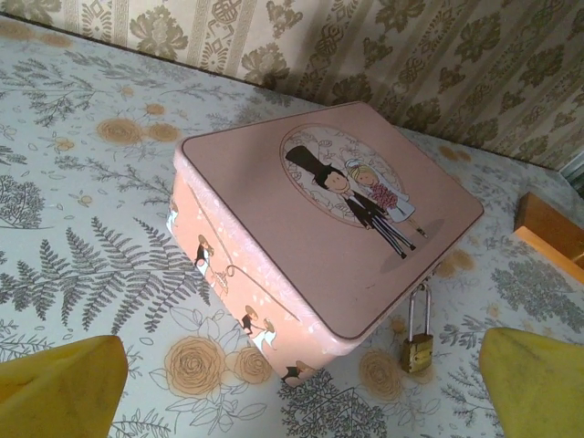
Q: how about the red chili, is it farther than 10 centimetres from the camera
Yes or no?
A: The camera can't see the red chili from here.
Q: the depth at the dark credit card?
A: I can't find the dark credit card in this picture.
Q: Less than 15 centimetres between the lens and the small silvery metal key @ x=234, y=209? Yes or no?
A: The camera can't see the small silvery metal key from here.
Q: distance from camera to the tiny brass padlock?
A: 29.0 centimetres
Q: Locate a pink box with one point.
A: x=301, y=220
